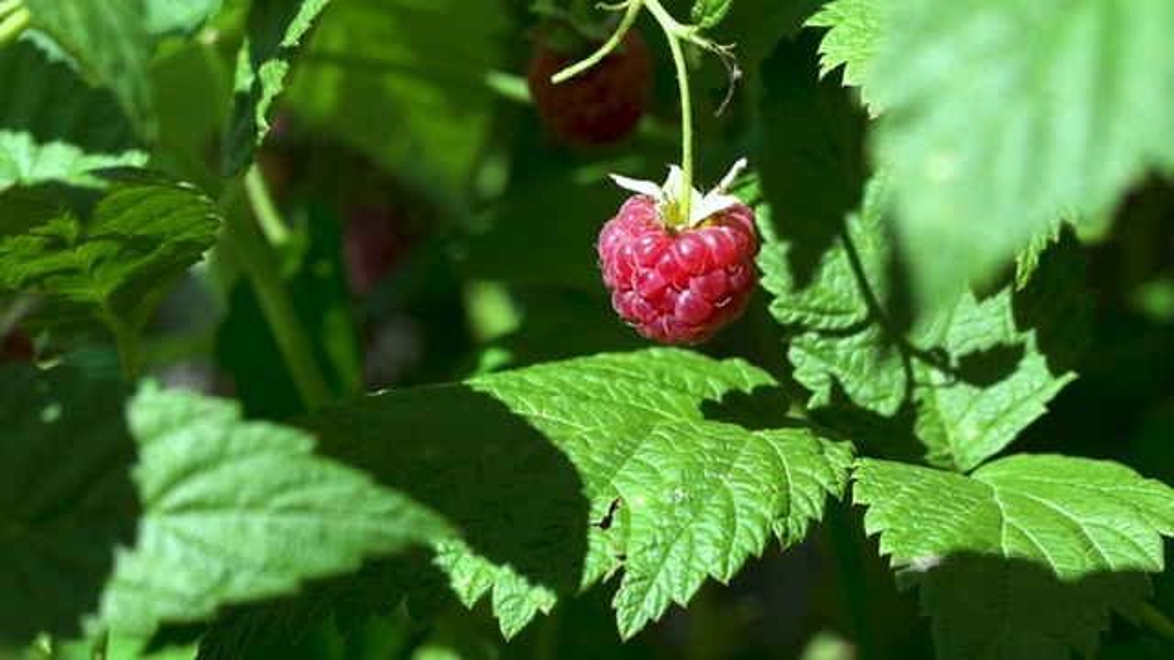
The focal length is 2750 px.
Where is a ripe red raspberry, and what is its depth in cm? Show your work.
Position in the image: (679, 261)
Edge pixels: (672, 341), (679, 171)
Apparent size = √((679 − 672)² + (341 − 171)²) = 170 px
True size ≈ 2.0 cm
Distance = focal length × true size ÷ apparent size = 2750 × 2.0 ÷ 170 = 32.4 cm
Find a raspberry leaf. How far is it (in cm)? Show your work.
Position in the image: (589, 481)
Edge pixels: (331, 453), (848, 464)
Apparent size = √((848 − 331)² + (464 − 453)²) = 517 px
True size ≈ 6.1 cm
Distance = focal length × true size ÷ apparent size = 2750 × 6.1 ÷ 517 = 32.4 cm
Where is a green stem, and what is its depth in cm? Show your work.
Position in the image: (274, 303)
Edge pixels: (224, 189), (321, 406)
Apparent size = √((321 − 224)² + (406 − 189)²) = 238 px
True size ≈ 3.6 cm
Distance = focal length × true size ÷ apparent size = 2750 × 3.6 ÷ 238 = 41.6 cm
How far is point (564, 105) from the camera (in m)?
0.385
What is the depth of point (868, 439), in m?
0.360
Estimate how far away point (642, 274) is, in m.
0.331
